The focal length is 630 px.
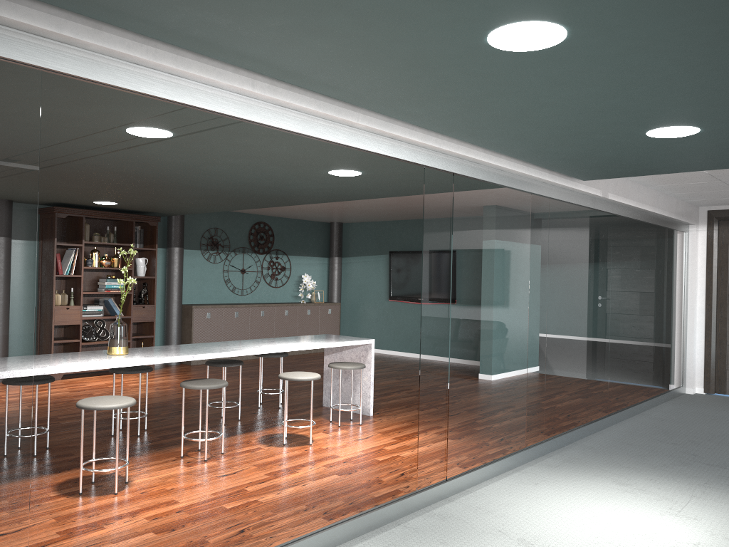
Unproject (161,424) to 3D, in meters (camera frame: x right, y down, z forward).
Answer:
(-1.68, 1.25, 5.23)

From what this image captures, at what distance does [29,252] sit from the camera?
1.94 m

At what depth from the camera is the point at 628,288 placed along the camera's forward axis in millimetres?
5937

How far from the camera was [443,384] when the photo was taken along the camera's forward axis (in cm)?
365

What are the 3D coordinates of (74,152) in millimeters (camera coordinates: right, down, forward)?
(-1908, -793, 4151)

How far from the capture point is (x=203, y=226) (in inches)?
364

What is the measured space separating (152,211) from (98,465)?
14.6ft

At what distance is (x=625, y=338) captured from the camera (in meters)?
5.88

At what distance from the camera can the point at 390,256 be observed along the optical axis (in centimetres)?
1038

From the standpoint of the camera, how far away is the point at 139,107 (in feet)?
9.78

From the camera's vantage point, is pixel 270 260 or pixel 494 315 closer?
pixel 494 315

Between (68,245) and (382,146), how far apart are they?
5.43 m

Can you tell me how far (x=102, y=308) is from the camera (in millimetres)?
7695

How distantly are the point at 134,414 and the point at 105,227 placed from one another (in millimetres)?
3328

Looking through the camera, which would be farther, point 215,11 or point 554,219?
point 554,219

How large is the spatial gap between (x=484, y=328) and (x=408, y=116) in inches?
60.9

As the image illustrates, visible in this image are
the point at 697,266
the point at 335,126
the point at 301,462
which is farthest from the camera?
the point at 697,266

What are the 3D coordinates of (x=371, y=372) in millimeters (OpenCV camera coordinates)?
(62, 898, 5750)

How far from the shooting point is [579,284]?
16.6ft

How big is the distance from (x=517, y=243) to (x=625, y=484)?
5.49 ft

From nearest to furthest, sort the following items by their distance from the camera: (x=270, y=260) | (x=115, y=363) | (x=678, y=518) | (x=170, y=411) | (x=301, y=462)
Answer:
(x=678, y=518) < (x=115, y=363) < (x=301, y=462) < (x=170, y=411) < (x=270, y=260)

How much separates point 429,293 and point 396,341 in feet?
22.8

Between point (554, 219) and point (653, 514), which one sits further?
point (554, 219)
